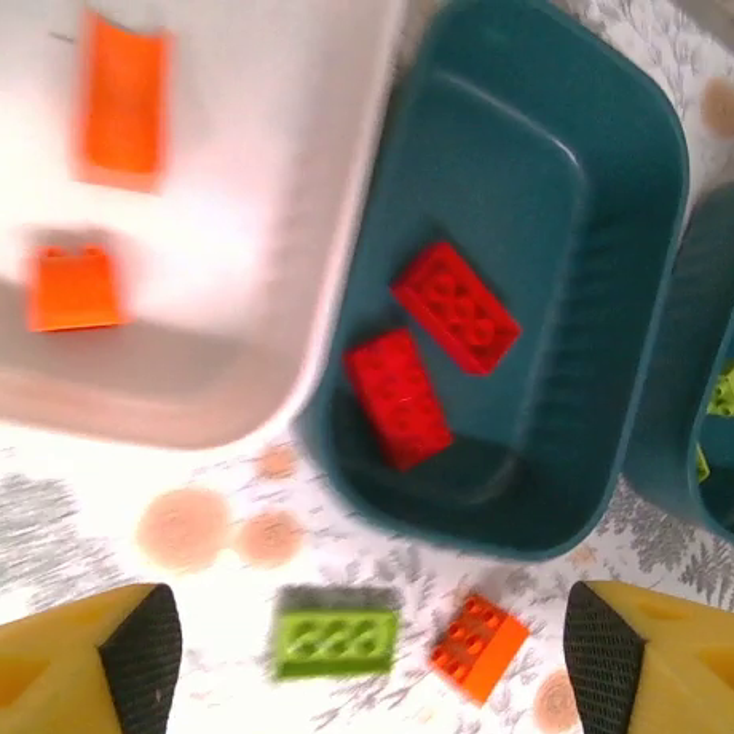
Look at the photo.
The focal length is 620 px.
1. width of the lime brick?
roughly 3.3cm
